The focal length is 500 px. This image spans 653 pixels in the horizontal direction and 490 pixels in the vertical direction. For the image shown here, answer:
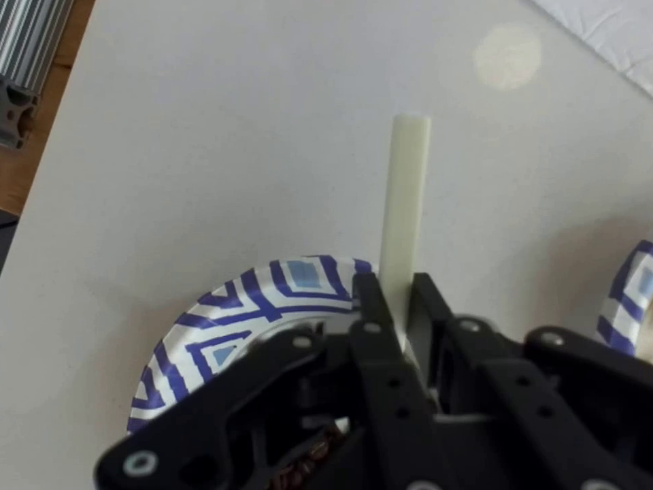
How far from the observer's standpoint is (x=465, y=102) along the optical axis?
22.0 centimetres

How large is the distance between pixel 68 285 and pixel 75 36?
167 mm

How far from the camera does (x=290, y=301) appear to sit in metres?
0.19

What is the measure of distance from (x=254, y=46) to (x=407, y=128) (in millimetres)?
112

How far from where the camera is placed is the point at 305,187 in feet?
0.74

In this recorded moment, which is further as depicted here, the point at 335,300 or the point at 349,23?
the point at 349,23

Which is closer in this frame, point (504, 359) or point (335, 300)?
point (504, 359)

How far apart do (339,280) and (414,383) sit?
90mm

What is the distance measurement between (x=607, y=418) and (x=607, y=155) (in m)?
0.14

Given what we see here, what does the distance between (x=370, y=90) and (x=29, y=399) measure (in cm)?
21.4

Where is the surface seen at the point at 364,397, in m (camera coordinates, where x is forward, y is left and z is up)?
(0.095, -0.007, -0.029)

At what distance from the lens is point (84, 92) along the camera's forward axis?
0.24 metres

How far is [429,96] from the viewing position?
221mm

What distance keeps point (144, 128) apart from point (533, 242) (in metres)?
0.18

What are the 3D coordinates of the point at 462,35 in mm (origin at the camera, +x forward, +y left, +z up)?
(221, -59, 92)

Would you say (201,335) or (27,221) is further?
(27,221)

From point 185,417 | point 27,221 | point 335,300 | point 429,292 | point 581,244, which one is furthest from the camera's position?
point 27,221

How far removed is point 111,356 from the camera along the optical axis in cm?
22.8

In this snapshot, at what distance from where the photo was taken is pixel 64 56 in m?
0.30

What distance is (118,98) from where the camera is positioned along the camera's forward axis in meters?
0.23

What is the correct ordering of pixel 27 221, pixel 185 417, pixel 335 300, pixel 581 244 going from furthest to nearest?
pixel 27 221, pixel 581 244, pixel 335 300, pixel 185 417

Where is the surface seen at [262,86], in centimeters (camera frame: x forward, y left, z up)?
(22.9, 2.9, 7.3)

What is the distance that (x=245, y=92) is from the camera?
0.23 metres
